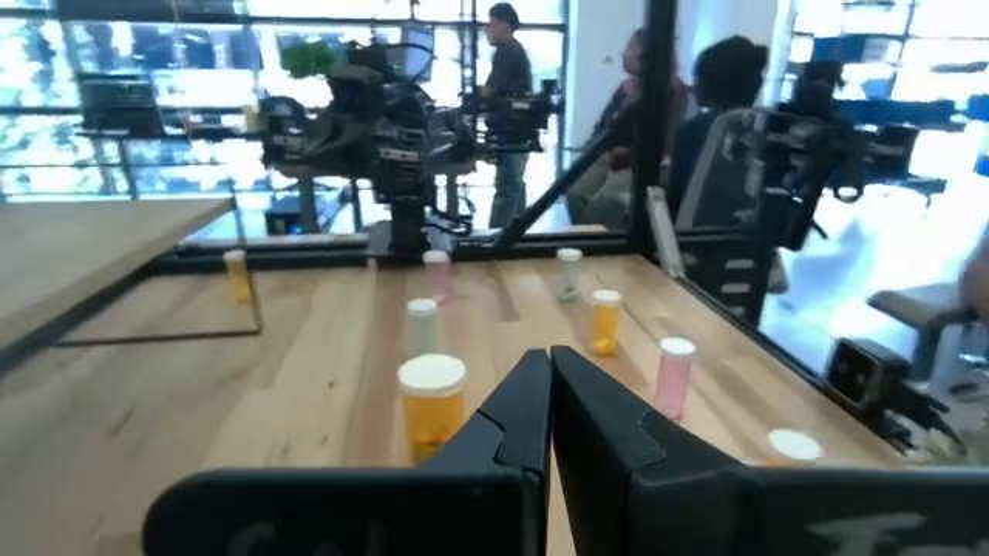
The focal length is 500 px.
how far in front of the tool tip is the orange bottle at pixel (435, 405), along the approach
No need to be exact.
About 18 centimeters, forward only.
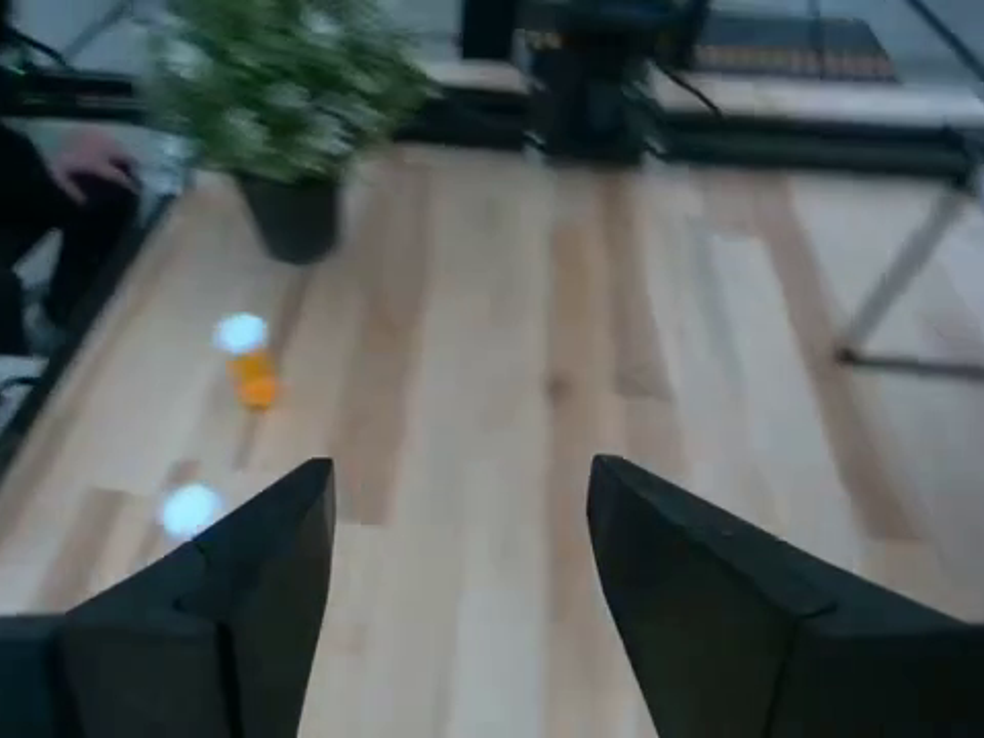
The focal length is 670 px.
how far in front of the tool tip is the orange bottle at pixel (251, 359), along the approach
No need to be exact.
About 28 centimeters, forward only.
